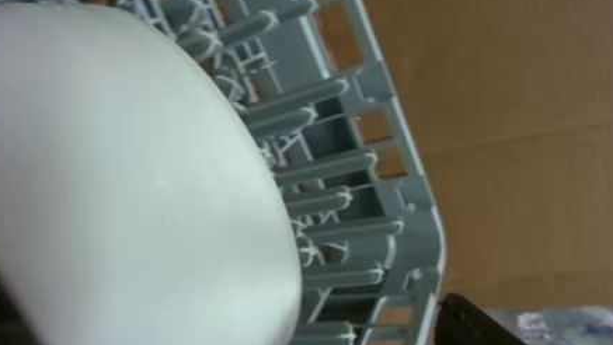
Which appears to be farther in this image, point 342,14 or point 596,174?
point 596,174

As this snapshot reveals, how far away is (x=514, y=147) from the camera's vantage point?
0.466 metres

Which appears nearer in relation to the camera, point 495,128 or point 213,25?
point 213,25

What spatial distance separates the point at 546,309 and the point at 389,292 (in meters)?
0.313

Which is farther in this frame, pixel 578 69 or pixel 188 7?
pixel 578 69

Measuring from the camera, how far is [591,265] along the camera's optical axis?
19.29 inches

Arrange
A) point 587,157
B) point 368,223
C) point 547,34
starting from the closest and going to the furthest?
point 368,223 → point 547,34 → point 587,157

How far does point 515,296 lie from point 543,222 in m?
0.110

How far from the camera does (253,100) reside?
0.335 meters

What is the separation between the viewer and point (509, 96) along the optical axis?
44.4cm

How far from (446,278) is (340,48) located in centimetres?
35.7

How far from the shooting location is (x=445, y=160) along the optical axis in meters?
0.501

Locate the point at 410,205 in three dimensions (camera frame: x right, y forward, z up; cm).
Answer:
(8.3, 36.6, -2.6)

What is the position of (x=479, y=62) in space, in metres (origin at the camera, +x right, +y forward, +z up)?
(0.171, 0.441, 0.109)

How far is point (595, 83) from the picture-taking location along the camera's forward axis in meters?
0.408

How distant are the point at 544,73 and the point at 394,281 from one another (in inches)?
9.78

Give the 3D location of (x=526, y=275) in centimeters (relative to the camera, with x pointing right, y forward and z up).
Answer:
(25.5, 52.7, -11.9)

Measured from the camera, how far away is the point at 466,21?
42.9 cm

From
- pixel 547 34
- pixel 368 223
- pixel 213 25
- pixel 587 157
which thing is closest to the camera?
pixel 213 25

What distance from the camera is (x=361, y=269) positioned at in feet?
0.909

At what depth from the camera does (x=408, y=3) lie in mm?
442

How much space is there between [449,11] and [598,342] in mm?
426

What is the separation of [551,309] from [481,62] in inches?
12.32
